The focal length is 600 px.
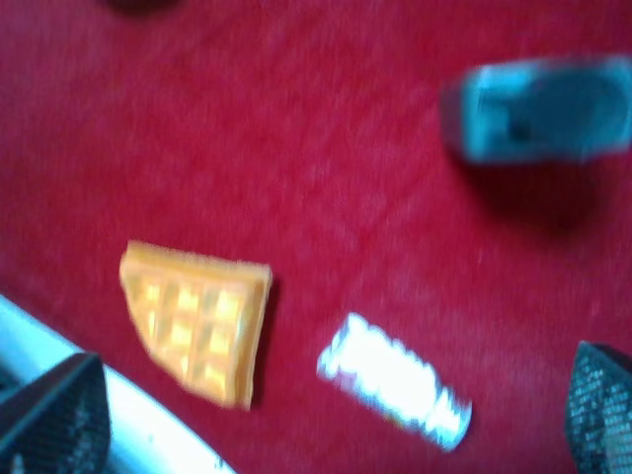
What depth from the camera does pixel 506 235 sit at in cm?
34.0

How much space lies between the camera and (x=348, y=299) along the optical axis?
35.7 centimetres

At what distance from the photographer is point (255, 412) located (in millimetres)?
377

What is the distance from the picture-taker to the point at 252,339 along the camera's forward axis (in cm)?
34.6

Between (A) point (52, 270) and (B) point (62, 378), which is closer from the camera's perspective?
(B) point (62, 378)

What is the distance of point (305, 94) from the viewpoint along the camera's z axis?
337 millimetres

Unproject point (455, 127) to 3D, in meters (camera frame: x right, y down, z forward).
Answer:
(0.061, -0.049, 0.268)

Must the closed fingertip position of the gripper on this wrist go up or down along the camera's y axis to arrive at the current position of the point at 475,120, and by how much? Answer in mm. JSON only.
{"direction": "up", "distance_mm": 73}

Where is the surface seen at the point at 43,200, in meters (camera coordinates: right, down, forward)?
(-0.165, -0.022, 0.366)

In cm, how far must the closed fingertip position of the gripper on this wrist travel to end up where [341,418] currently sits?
26.4

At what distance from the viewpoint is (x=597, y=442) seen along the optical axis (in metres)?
0.12

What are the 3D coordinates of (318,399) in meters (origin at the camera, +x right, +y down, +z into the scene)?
(0.000, 0.100, 0.370)

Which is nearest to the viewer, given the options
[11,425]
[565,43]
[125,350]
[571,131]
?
[11,425]

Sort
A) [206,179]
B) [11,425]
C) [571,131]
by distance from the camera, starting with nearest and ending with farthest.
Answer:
1. [11,425]
2. [571,131]
3. [206,179]

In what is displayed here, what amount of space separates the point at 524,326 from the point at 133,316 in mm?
223

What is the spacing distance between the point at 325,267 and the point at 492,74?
0.17 metres

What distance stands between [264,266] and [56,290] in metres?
0.13

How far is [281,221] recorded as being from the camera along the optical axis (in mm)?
353

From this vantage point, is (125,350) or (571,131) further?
(125,350)

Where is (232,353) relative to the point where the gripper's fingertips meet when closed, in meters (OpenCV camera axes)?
(-0.050, 0.035, 0.218)

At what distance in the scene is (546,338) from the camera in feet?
1.14

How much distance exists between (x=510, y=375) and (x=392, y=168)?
0.14 metres

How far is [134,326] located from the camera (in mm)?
375

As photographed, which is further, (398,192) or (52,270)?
(52,270)

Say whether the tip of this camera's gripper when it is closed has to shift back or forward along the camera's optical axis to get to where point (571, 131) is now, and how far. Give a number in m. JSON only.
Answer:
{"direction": "forward", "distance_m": 0.088}

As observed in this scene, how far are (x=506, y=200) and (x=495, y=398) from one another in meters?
0.12
